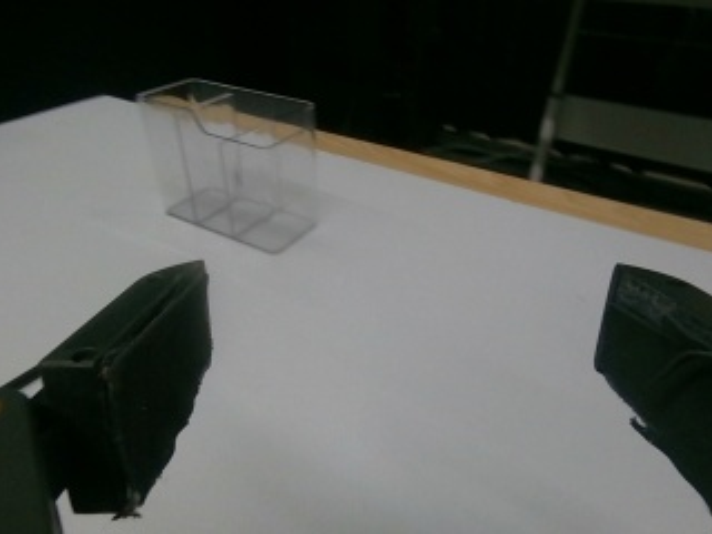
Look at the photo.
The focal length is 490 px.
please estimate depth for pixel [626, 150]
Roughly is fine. Around 153 cm
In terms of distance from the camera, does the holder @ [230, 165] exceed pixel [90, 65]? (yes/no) No
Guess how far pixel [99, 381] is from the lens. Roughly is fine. Around 6 cm
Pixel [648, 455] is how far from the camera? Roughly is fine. Around 23 cm
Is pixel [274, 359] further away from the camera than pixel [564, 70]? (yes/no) No
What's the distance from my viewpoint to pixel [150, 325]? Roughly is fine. Around 7 cm
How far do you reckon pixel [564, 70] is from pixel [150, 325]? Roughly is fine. Around 169 cm
